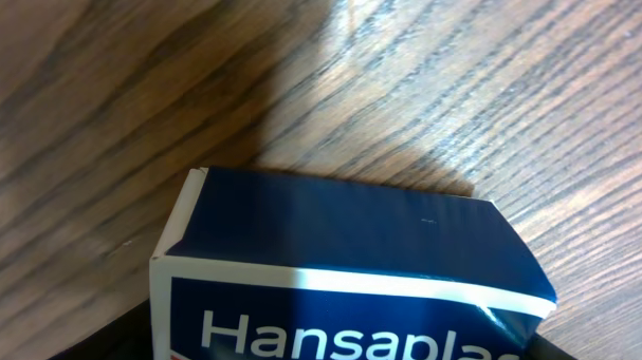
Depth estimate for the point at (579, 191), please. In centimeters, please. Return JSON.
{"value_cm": 11}

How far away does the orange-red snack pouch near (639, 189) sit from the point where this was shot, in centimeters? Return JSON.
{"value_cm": null}

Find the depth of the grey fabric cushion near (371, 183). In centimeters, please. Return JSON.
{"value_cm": null}

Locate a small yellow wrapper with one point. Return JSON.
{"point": null}

